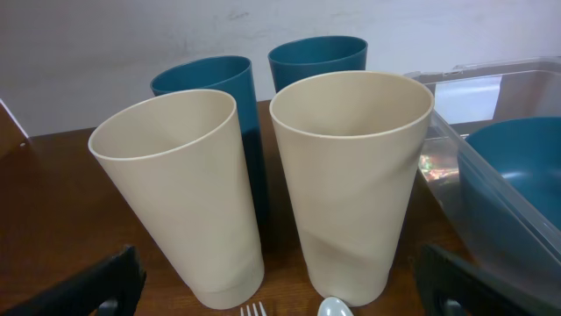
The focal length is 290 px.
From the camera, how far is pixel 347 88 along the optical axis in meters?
0.199

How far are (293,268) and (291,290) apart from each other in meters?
0.023

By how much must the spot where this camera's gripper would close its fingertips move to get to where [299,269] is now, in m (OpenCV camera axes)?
(0.017, 0.069, 0.168)

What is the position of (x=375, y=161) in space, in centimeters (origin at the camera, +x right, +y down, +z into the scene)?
(4.5, 0.1, 13.6)

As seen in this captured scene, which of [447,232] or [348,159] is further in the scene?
[447,232]

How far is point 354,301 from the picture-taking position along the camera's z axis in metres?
0.224

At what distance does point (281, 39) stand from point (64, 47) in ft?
1.307

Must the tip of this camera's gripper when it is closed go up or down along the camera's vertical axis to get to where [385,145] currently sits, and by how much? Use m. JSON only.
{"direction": "up", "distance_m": 0.040}

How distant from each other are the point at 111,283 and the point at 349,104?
0.571 feet

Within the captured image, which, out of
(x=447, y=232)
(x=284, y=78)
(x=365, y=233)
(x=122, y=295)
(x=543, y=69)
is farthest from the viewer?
(x=543, y=69)

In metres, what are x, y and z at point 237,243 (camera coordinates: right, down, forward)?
(-0.031, 0.060, 0.200)

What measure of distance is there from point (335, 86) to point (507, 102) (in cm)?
30.9

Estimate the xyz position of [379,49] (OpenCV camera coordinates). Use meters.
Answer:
(0.177, -0.198, 0.516)

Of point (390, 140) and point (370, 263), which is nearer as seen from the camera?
point (390, 140)

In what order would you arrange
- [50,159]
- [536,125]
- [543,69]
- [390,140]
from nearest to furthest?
[390,140], [536,125], [543,69], [50,159]

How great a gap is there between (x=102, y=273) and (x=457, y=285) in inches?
3.67

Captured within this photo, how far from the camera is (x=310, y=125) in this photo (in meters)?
0.204

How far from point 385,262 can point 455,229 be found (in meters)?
0.117

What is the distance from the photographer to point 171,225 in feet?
0.552

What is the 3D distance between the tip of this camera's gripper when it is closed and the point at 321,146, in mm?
60

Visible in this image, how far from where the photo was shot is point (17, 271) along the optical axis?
31.1cm

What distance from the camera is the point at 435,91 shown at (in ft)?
1.200

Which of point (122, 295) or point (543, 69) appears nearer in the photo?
point (122, 295)

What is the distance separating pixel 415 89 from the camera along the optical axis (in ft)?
0.545

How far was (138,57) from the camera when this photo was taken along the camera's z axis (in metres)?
0.525

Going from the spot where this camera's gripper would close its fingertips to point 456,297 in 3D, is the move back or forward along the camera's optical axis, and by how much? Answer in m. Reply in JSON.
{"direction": "back", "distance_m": 0.021}

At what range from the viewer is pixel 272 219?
0.320 m
